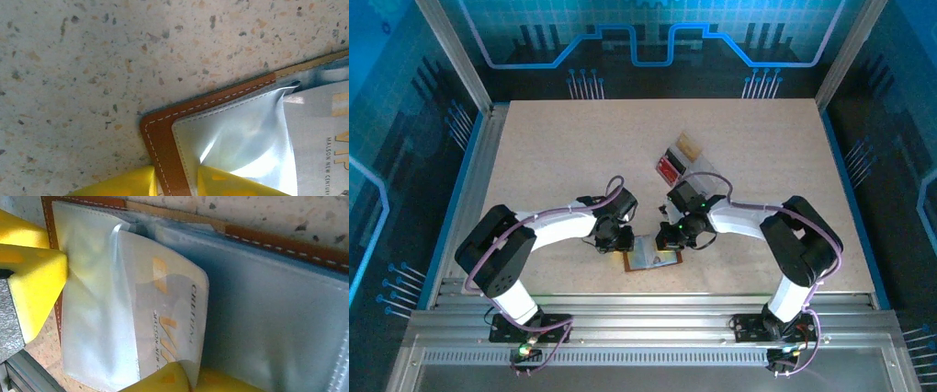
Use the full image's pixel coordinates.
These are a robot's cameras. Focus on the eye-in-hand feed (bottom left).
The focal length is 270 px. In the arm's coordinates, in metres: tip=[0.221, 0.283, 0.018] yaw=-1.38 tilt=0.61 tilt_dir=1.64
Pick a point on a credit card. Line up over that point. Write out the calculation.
Credit card: pixel (170, 303)
Spot straight below the gripper: (210, 359)
Error right in the picture ≈ -0.008 m
Error up in the picture ≈ 0.027 m
Picture right, in the arm's axes = (cos(yaw), sin(yaw)) = (cos(-1.38), sin(-1.38)) = (0.190, -0.982)
Picture up, in the arm's axes = (-sin(yaw), cos(yaw)) = (0.982, 0.190)
Move = error right * picture right + error up * picture up = -0.008 * (0.190, -0.982) + 0.027 * (0.982, 0.190) = (0.025, 0.013) m
Target = tip + move = (0.221, 0.283) + (0.025, 0.013) = (0.246, 0.296) m
Length of the move = sqrt(0.025^2 + 0.013^2) = 0.028 m
Lined up already (within 0.02 m)? 0.028 >= 0.02, so no
